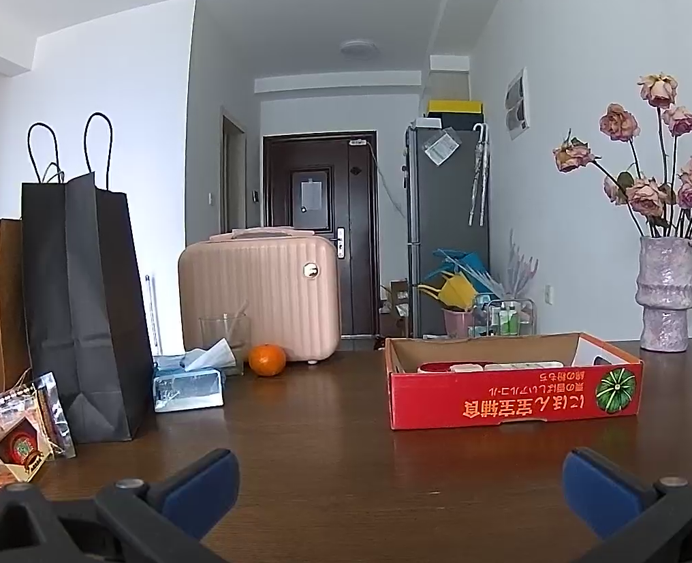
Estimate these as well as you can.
Which is farther from the spot the photo was taken from, point (441, 418) or point (503, 174)? Return JSON.
Answer:
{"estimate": "point (503, 174)"}
The red cardboard box at (515, 401) is how far from the camera? I need it in mm. Return JSON.
Answer:
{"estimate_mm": 566}
Tell me the distance between the camera and the orange. I need it in mm. Return JSON.
Answer:
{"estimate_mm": 851}
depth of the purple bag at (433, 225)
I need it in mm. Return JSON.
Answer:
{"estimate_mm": null}
